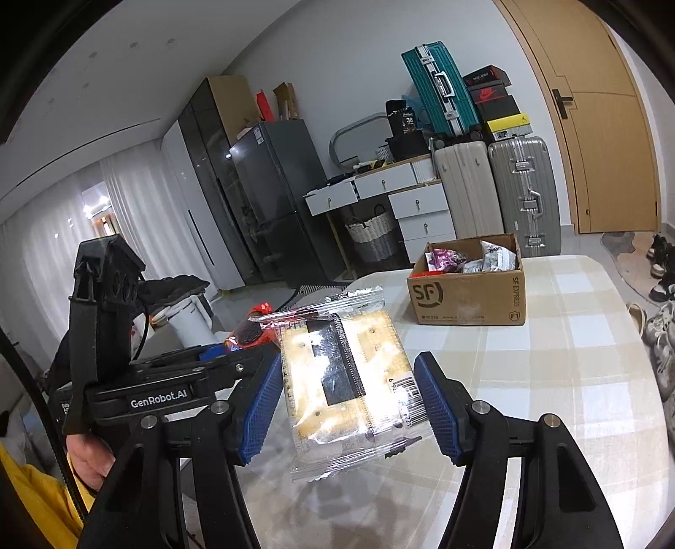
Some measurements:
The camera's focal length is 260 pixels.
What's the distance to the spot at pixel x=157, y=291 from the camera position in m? The distance between the lens and the spot at pixel x=157, y=291 is 1.46m.
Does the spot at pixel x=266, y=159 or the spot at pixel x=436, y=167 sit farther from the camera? For the spot at pixel x=266, y=159 versus the spot at pixel x=436, y=167, the deeper object is the spot at pixel x=266, y=159.
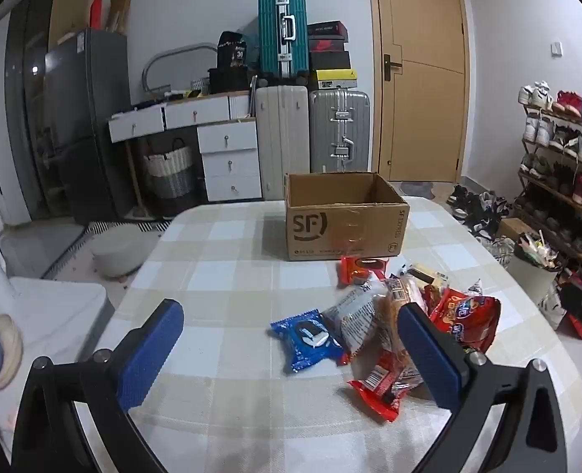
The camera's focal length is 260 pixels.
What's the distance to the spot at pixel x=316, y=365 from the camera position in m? The distance between the lens and the spot at pixel x=316, y=365 is 0.28m.
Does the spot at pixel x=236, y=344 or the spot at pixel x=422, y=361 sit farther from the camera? For the spot at pixel x=236, y=344 versus the spot at pixel x=422, y=361, the deeper object is the spot at pixel x=236, y=344.
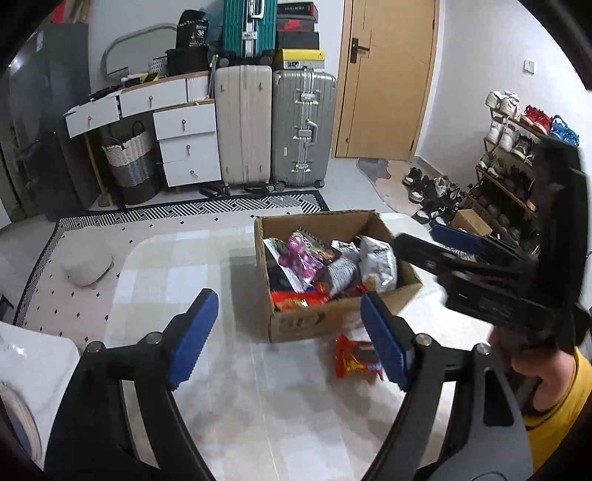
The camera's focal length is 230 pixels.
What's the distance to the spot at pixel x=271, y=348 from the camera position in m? The distance between the lens and the spot at pixel x=271, y=348 is 0.29m.
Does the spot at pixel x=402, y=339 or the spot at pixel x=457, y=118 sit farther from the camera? For the spot at pixel x=402, y=339 versus the spot at pixel x=457, y=118, the deeper object is the spot at pixel x=457, y=118.
